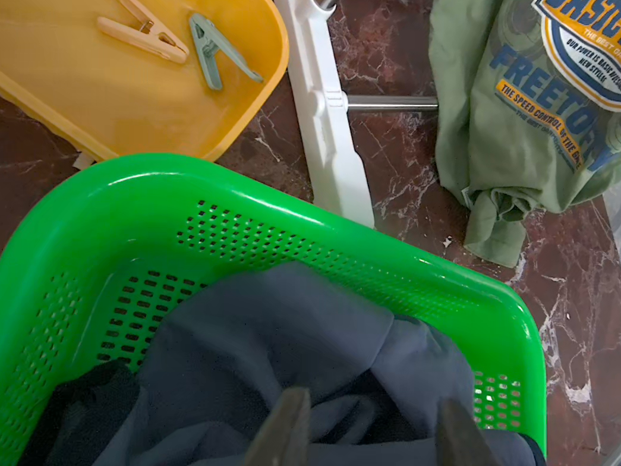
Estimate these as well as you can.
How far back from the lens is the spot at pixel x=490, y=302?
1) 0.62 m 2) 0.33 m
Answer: 2
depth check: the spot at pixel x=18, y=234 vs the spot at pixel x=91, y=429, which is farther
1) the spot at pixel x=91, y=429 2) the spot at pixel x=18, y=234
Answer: 1
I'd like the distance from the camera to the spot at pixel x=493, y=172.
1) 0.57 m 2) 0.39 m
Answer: 2
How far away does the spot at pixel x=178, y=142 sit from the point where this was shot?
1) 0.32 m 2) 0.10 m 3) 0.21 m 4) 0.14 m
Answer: 1
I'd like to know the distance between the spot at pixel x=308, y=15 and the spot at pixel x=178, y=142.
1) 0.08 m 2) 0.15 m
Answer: 2
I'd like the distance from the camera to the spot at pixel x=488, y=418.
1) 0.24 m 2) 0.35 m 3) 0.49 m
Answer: 2
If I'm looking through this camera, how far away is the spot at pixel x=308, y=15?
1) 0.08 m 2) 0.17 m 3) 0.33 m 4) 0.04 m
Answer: 3
